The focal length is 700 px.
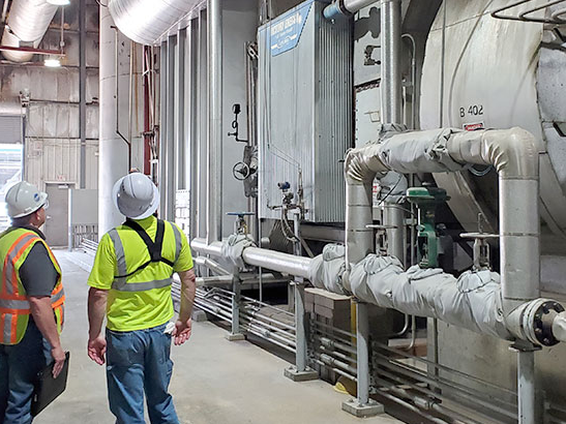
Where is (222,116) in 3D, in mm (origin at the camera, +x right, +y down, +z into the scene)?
(-670, -1070, 7784)

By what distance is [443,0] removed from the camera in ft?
16.0

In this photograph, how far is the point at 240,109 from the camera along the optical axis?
7.94 meters

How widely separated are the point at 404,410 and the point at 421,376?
1.75 feet

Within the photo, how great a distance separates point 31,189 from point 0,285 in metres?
0.53

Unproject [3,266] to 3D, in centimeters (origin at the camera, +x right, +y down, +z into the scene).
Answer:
(-134, 26, 338)

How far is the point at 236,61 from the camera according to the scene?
7.93 meters

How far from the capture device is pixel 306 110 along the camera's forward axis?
20.9 ft

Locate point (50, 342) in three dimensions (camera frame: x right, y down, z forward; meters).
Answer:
(-1.12, 0.62, 3.40)

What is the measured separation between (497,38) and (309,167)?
2.36 metres

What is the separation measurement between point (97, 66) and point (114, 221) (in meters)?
8.05

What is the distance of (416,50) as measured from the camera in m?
5.49

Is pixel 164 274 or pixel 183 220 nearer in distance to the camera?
pixel 164 274

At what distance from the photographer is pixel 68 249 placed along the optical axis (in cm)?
1706

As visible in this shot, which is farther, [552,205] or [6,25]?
[6,25]

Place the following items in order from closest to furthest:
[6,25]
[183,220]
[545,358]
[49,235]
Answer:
[545,358] < [183,220] < [6,25] < [49,235]

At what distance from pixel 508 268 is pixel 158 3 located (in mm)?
6422

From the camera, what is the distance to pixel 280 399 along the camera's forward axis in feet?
16.9

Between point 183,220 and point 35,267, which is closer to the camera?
point 35,267

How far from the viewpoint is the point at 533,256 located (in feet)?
11.3

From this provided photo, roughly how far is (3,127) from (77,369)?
13.5 m

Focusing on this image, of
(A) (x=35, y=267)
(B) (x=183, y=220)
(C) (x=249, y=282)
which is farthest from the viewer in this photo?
(B) (x=183, y=220)

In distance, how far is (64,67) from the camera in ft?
58.8
